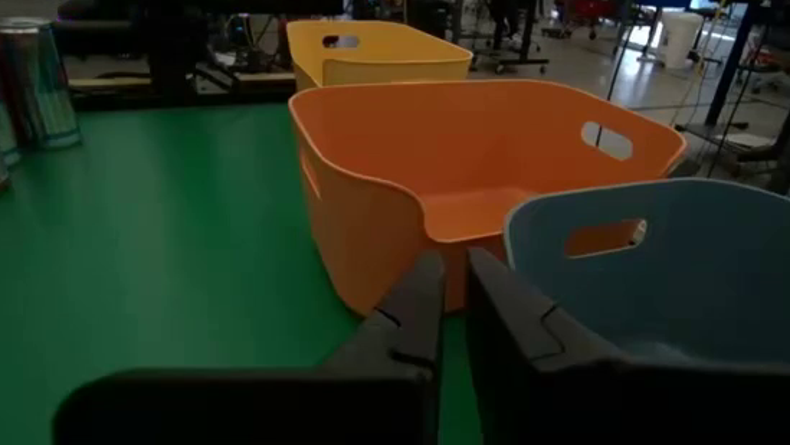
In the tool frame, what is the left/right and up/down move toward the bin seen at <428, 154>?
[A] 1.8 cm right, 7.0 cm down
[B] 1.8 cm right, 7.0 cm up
A
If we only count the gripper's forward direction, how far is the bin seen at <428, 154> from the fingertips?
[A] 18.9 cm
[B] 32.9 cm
B
